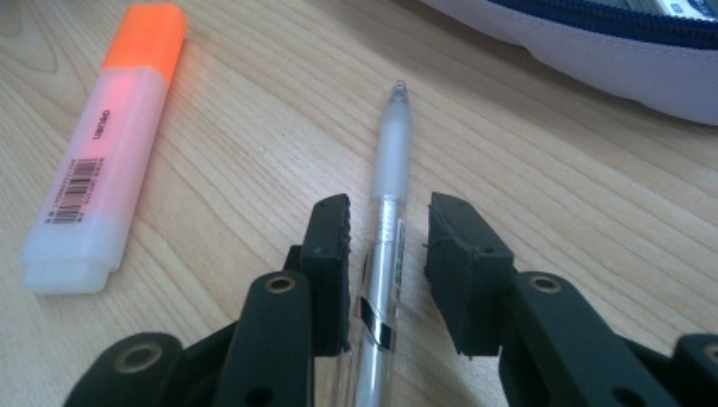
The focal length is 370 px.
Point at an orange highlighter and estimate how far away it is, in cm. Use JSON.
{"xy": [73, 250], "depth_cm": 10.2}
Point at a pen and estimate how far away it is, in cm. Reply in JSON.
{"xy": [378, 302], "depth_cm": 9.7}
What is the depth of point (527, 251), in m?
0.111
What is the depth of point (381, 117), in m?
0.131
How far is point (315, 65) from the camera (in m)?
0.156
